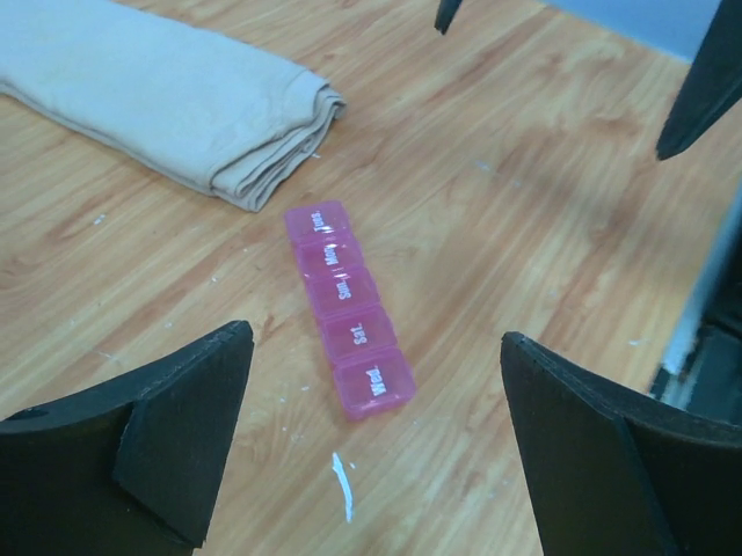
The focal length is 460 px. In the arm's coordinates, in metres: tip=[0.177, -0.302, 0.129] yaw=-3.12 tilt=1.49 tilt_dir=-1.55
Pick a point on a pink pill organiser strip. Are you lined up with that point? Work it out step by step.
Pink pill organiser strip: pixel (372, 373)
Where the gripper would land if lowered straight down: (363, 440)
Gap right in the image ≈ 0.003 m
Gap up in the image ≈ 0.028 m
Image right, in the arm's axes = (cos(yaw), sin(yaw)) = (cos(-3.12), sin(-3.12)) = (-1.000, -0.022)
Image up, in the arm's axes = (-sin(yaw), cos(yaw)) = (0.022, -1.000)
Move = gap right · image right + gap up · image up = 0.003 · (-1.000, -0.022) + 0.028 · (0.022, -1.000) = (-0.002, -0.028) m
Target = tip + move = (0.177, -0.302) + (-0.002, -0.028) = (0.175, -0.330) m
Length of the move = √((-0.002)² + (-0.028)²) = 0.028 m
Lined up (within 0.02 m)? 0.028 ≥ 0.02, so no
